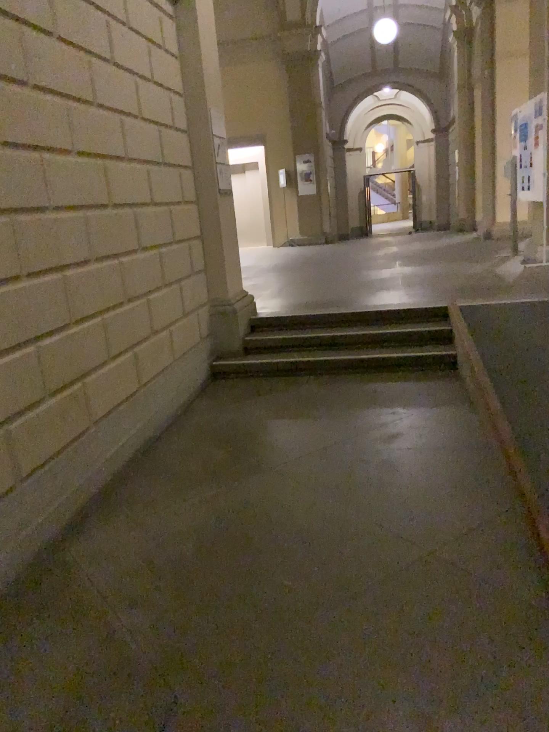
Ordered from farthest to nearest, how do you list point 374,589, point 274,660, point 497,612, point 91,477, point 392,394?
point 392,394
point 91,477
point 374,589
point 497,612
point 274,660

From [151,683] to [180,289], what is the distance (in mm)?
3180

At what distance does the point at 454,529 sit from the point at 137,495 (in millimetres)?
1606

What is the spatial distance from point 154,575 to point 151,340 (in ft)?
6.24

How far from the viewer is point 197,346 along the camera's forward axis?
4965mm

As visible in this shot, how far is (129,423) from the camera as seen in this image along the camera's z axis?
361 centimetres

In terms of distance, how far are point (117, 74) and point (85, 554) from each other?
9.16ft

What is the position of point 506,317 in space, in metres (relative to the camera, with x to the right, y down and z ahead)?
(1.85, -0.32, 4.82)

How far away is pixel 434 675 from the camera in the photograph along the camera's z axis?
5.95 feet

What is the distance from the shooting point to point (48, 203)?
283 centimetres

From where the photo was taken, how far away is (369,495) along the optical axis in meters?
2.95

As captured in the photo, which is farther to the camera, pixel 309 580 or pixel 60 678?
pixel 309 580

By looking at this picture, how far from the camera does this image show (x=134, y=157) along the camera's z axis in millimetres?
3871

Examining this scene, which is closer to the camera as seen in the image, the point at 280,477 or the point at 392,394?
the point at 280,477

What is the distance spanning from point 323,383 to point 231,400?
2.46ft

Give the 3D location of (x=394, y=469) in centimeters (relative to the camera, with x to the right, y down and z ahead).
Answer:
(64, 59, 321)

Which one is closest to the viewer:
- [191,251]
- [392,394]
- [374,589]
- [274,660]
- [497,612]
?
[274,660]

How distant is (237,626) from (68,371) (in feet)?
4.92

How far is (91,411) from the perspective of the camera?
3.18m

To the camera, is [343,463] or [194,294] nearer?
[343,463]

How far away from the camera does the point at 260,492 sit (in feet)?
10.2

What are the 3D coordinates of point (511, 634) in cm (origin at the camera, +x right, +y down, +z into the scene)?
(76, 89, 195)

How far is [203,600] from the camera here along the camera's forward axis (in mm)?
2254
